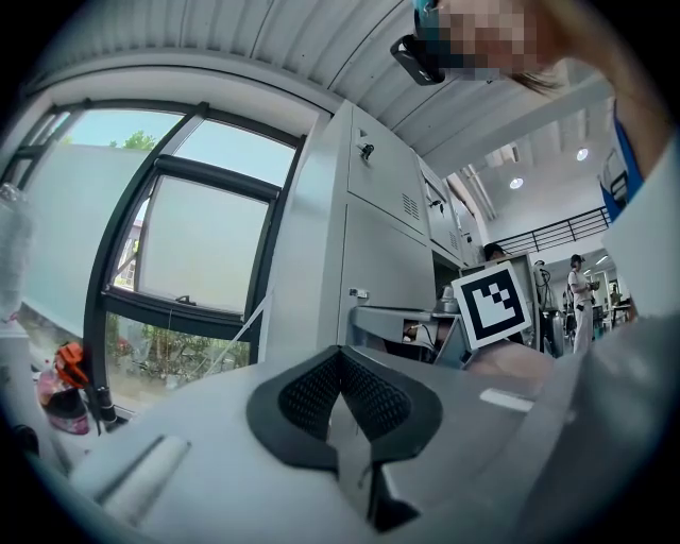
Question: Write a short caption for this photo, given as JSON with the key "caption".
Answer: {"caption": "A gripper's view of a bright workspace with tall windows and people in the background"}

Question: Estimate the camera's range to pixel (455,256).
Answer: 527mm

Question: Give me the depth of pixel (220,209).
Answer: 844mm

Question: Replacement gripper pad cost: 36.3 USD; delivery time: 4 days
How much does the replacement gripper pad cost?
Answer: 36.3 USD

Question: Depth to the grey locker bank at (383,243), please.
Answer: 309mm

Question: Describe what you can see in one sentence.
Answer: A fisheye view past black gripper fingers shows a bright indoor space with large windows, pale metal cabinets, a black-and-white square marker, and a person leaning in at the top right with their face blurred.

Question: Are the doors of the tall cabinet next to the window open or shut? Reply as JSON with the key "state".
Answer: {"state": "shut"}

Question: please estimate depth for pixel (387,200)
Answer: 353mm

